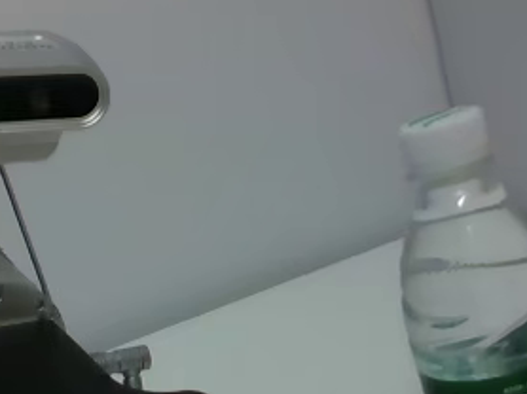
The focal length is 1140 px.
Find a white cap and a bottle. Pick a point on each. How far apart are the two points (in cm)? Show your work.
White cap: at (442, 143), depth: about 42.4 cm
Bottle: at (480, 290), depth: about 43.4 cm
Gap in the image plane: about 5.6 cm
Depth gap = 43.4 - 42.4 = 1.0 cm
Straight-line distance = sqrt(gap in the image plane^2 + depth gap^2) = sqrt(5.6^2 + 1.0^2) = 5.7 cm
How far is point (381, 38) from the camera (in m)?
0.92
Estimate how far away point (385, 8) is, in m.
0.91
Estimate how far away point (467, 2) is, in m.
0.86
